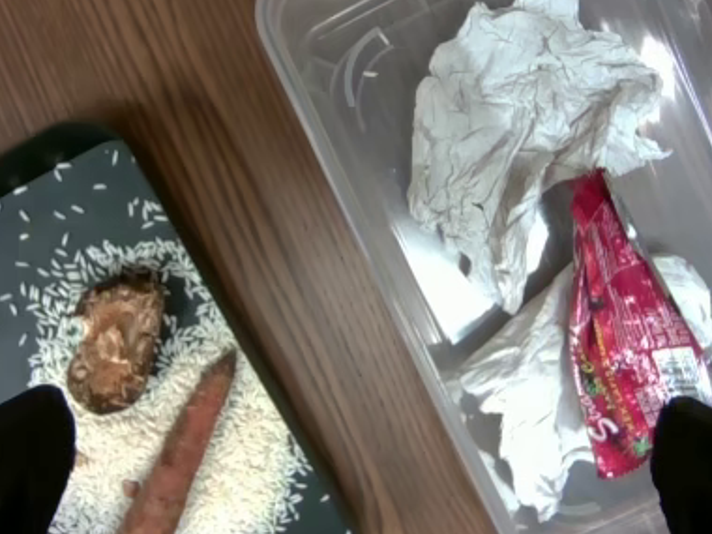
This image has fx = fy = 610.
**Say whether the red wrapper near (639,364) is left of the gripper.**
no

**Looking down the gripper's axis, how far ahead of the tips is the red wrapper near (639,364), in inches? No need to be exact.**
6 in in the pointing direction.

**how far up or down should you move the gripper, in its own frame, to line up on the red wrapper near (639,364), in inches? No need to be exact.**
Move 4 in down.

